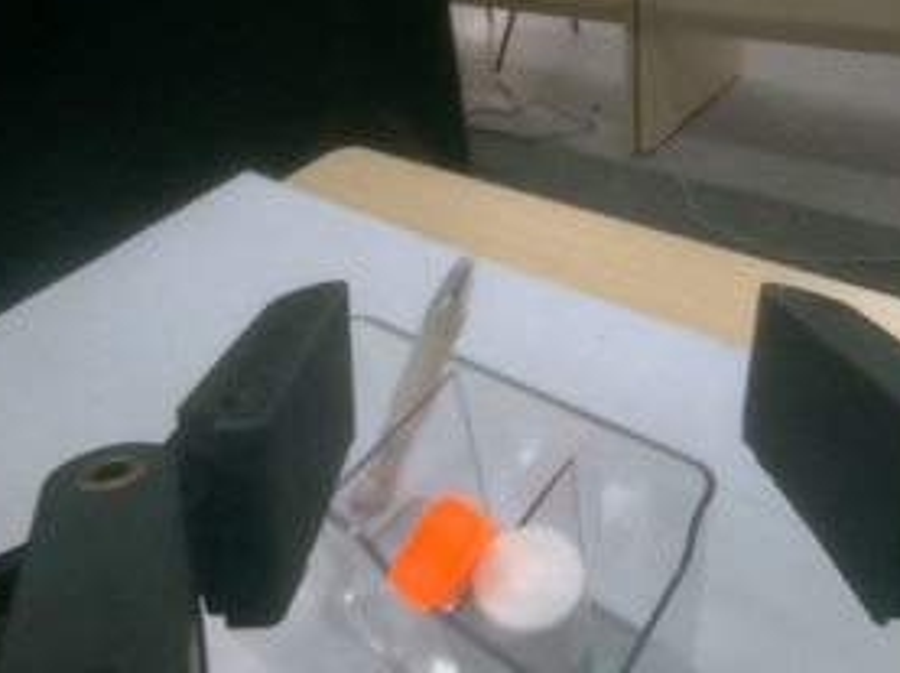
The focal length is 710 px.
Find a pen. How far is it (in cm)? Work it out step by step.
Pixel: (446, 313)
Edges: (366, 512), (467, 259)
Size in the image = √((467 − 366)² + (512 − 259)²) = 272 px
Physical size ≈ 7.5 cm
Distance from the camera = focal length × physical size / size in the image = 710 × 7.5 / 272 = 19.6 cm
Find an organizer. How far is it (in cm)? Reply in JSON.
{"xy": [508, 450], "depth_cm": 22.2}
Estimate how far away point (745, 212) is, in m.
1.626
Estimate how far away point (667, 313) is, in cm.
39.8
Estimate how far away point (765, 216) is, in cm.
160.2
